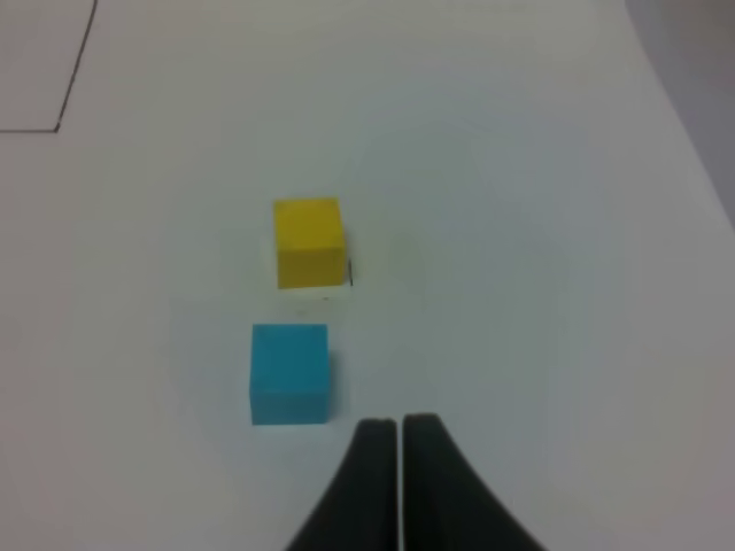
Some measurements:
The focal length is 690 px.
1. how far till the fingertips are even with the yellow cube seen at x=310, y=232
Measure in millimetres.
286 millimetres.
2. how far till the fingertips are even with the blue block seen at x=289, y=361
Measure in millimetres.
213 millimetres.
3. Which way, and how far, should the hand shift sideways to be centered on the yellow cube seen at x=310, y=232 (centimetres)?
3.5 centimetres left.
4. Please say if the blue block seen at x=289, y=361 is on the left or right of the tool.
Left.
